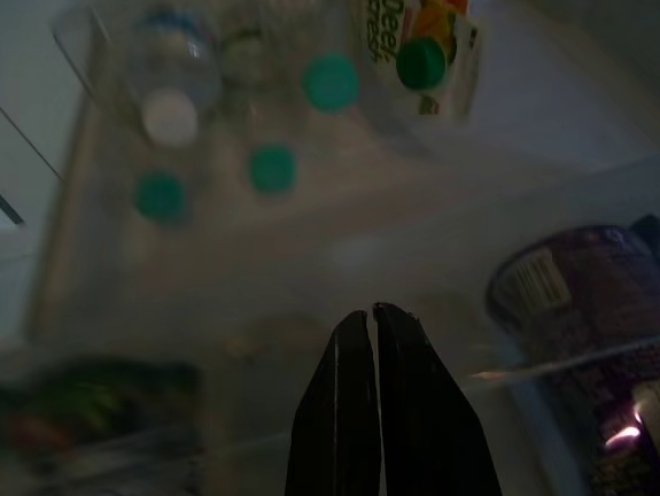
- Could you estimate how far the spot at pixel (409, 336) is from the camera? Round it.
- Around 9 cm.
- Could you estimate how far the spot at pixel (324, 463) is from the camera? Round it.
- Around 7 cm.
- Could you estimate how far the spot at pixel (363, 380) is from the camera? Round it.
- Around 8 cm.
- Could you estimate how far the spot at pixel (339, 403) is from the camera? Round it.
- Around 7 cm.
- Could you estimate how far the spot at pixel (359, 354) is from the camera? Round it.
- Around 8 cm.
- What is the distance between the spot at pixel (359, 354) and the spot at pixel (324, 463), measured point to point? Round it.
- Around 2 cm.
